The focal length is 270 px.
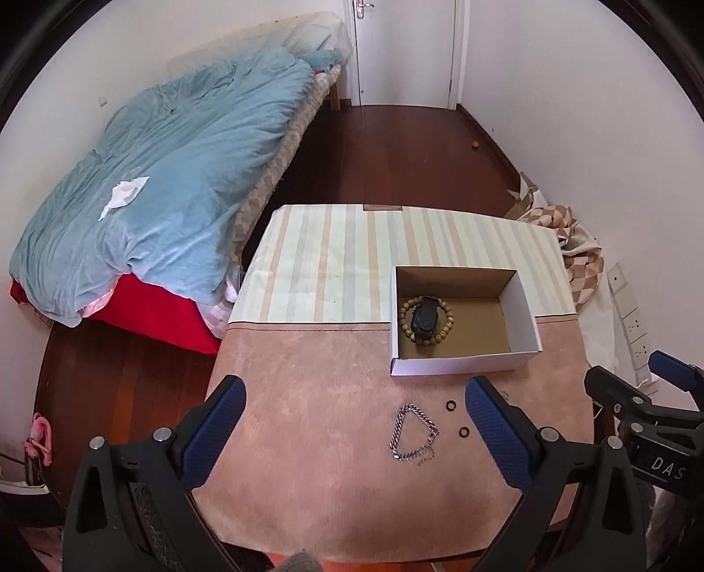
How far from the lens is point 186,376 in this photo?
77.7 cm

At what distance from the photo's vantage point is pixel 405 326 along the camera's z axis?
360 mm

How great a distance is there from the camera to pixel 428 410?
30.1 cm

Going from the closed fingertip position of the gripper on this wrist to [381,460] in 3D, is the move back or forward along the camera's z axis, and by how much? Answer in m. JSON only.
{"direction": "forward", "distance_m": 0.142}

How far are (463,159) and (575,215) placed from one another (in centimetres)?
82.8

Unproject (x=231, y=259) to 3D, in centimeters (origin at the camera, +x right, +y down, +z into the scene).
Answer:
(-23.3, -7.4, 47.5)

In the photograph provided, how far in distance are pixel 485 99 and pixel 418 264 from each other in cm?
183.1

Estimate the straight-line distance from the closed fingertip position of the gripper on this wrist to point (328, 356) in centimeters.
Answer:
22.1

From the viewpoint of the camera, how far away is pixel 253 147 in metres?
0.497

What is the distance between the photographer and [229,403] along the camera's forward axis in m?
0.091

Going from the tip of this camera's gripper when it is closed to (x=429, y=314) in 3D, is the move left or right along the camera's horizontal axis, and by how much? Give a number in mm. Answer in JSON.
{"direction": "right", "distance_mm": 90}

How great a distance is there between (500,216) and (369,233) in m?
0.987

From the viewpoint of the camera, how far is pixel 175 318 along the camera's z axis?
506 mm

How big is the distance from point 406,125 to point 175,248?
6.202 ft

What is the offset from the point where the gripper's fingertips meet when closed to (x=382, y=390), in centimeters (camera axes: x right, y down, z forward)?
(3.6, 7.9, 18.7)

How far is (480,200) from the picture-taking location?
117.4cm

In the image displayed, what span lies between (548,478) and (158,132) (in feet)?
4.362

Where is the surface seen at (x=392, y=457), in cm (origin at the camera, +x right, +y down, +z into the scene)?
(4.5, 18.6, 27.3)

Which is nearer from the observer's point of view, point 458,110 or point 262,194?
point 262,194

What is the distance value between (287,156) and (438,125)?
1567 mm

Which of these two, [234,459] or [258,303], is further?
[258,303]

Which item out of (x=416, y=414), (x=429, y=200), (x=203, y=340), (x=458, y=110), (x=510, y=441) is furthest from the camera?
(x=458, y=110)

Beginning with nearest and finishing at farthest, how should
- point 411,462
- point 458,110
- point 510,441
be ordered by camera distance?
point 510,441 → point 411,462 → point 458,110

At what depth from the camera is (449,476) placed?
254mm

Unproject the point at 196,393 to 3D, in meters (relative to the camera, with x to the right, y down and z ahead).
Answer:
(-0.522, 0.317, 0.749)

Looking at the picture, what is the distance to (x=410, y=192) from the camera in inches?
47.62

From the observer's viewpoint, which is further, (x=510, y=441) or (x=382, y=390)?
(x=382, y=390)
